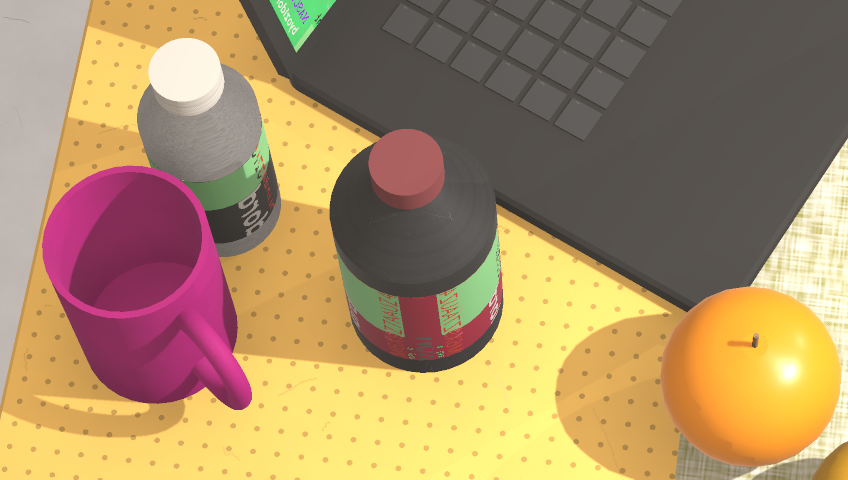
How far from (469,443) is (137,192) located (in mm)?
182

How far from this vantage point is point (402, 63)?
1.234 meters

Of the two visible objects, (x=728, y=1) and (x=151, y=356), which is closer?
(x=151, y=356)

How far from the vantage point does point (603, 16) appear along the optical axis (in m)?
1.237

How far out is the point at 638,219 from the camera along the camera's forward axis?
1.194 meters

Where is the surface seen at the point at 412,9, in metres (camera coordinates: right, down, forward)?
(-0.005, -0.108, 1.245)

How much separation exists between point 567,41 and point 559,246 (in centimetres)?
9.9

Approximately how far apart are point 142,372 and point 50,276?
7.0 centimetres

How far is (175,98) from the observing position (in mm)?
1099

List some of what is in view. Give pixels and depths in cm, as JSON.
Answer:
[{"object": "mug", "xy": [137, 265], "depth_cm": 120.7}]

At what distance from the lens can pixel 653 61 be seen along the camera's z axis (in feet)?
4.026

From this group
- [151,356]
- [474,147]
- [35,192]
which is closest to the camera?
[151,356]

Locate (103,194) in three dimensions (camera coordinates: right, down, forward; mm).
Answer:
(-137, -19, 1137)

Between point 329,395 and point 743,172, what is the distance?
0.212 meters

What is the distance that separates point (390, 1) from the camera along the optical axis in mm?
1249

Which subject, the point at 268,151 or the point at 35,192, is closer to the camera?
the point at 268,151

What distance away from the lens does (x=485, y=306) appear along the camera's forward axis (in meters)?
1.150

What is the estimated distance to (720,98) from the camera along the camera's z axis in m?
1.217
